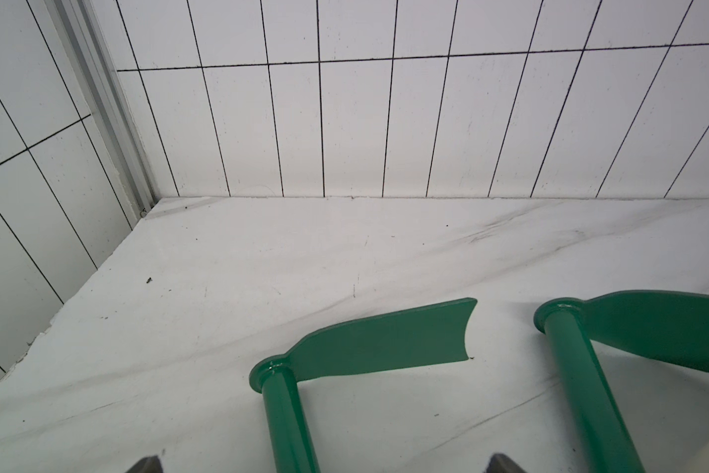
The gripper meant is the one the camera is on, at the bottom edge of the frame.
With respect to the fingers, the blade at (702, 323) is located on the right.
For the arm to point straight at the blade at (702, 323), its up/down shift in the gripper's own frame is 2.0 cm down.
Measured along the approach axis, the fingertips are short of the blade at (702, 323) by 10.0 cm.
